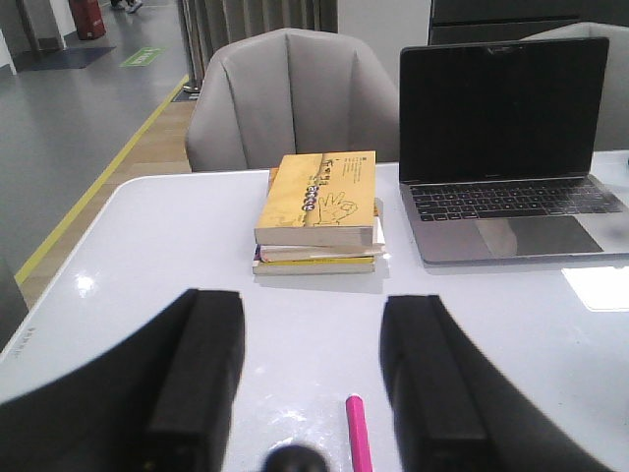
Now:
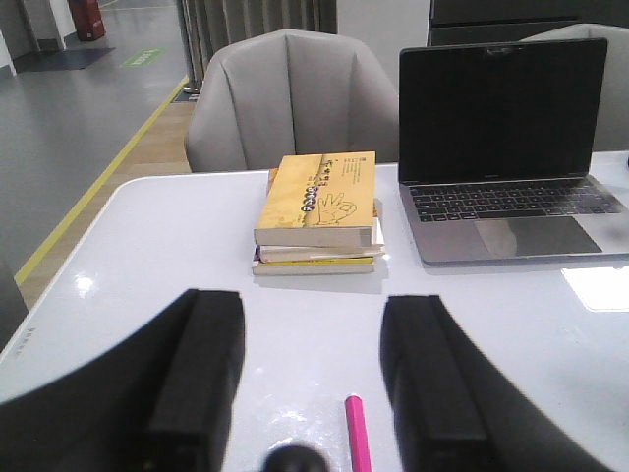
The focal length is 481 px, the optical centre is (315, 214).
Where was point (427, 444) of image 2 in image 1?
on the gripper
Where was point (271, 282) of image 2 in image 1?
[272, 282]
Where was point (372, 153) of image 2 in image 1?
[373, 153]
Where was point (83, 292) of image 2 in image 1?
[83, 292]
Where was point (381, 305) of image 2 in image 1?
[381, 305]
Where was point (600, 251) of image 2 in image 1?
[600, 250]
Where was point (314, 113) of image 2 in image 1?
[315, 112]
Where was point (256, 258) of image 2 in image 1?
[256, 257]
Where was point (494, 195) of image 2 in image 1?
[495, 194]
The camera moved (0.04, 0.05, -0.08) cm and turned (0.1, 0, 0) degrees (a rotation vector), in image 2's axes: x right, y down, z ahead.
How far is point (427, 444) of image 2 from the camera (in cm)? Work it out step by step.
Match in image 1: it moves with the camera, so can't triangulate
Depth ~ 7.2 cm
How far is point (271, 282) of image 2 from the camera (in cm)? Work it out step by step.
Match in image 1: (272, 282)
Lens distortion: small
Corrected for the turn = (272, 282) rotated by (-0.1, 0, 0) degrees = (272, 283)
Disparity in x = 272 - 271 = 1 px, too small to triangulate
Depth ~ 59.8 cm
